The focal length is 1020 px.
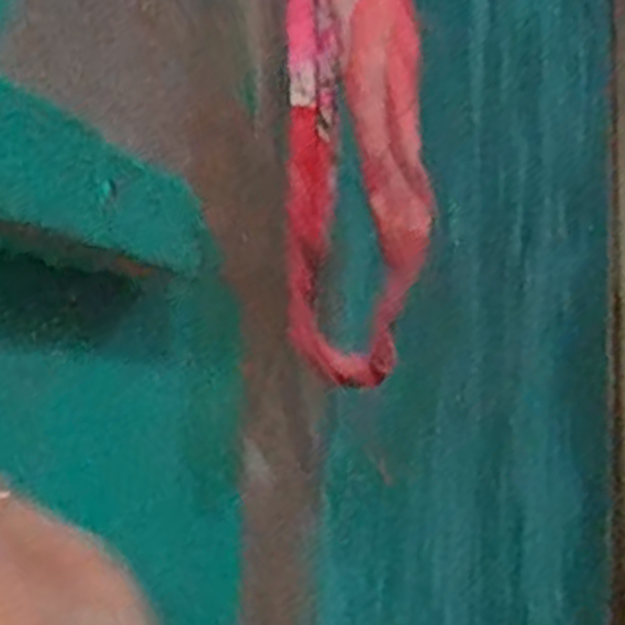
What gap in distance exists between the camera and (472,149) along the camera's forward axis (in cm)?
55.0

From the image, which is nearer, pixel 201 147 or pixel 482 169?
pixel 201 147

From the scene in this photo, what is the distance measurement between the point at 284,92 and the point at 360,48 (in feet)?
0.15

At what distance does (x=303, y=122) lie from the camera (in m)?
0.53

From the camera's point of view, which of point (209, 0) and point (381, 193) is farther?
point (381, 193)

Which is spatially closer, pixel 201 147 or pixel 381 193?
pixel 201 147

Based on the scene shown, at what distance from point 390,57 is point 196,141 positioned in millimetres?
114

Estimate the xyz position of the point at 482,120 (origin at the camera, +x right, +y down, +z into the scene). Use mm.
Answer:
(88, -99, 531)

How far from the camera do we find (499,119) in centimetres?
51.5

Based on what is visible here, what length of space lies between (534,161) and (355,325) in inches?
4.73

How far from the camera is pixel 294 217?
519 mm

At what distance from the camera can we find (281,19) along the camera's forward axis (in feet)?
1.74

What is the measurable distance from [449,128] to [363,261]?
0.310 feet

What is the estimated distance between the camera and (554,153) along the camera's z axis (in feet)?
1.54

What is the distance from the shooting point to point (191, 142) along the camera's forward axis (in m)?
0.46

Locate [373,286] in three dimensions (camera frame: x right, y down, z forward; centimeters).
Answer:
(3.1, -1.3, 52.3)

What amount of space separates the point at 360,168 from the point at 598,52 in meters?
0.15

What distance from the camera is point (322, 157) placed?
537mm

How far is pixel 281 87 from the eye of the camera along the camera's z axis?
0.52 meters

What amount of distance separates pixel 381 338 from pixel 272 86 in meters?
0.14

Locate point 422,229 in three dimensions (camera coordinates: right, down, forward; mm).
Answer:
(53, -40, 497)
